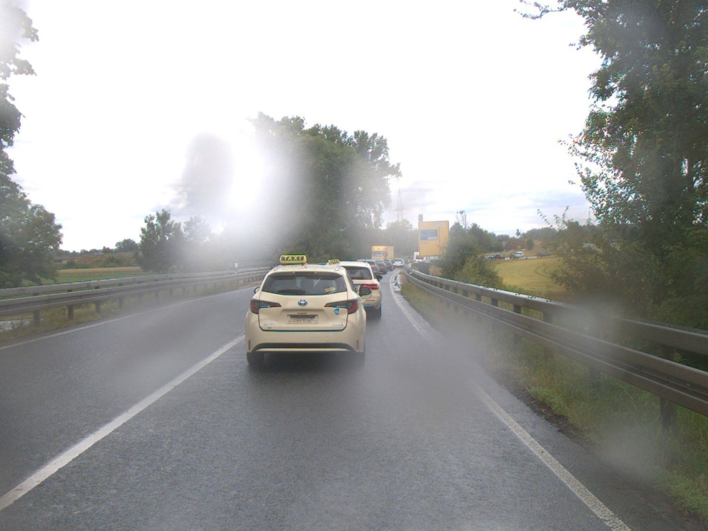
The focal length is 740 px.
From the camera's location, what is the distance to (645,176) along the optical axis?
1241 centimetres

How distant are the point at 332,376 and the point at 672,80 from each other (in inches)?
298

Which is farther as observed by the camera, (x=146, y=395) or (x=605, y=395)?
(x=146, y=395)

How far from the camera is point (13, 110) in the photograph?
18.1 m

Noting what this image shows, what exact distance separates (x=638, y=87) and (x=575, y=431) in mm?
11041

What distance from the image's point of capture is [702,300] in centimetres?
1027

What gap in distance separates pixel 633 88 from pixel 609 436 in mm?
11135

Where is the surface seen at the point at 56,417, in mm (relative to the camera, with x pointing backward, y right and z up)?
(-7282, -2916, -1423)

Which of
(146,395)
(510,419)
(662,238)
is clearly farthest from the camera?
(662,238)

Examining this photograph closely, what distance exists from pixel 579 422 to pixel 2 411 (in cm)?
567

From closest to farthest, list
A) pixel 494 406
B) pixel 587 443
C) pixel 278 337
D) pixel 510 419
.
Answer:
pixel 587 443, pixel 510 419, pixel 494 406, pixel 278 337

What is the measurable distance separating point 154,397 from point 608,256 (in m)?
8.49

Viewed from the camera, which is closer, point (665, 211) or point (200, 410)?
point (200, 410)

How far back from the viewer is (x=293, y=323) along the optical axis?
10.1m

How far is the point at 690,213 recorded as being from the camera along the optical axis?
39.5ft

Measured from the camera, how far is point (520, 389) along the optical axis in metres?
8.84

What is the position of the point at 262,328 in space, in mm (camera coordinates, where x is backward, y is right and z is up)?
(-10166, -1263, -831)

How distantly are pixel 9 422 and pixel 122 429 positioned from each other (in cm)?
112

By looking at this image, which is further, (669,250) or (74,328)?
(74,328)

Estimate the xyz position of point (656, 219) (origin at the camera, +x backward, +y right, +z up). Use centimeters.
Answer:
(-1243, 511, 73)

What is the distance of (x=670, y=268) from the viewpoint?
38.4 feet

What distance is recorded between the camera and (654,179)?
41.7ft

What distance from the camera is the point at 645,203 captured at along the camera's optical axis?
12265 millimetres
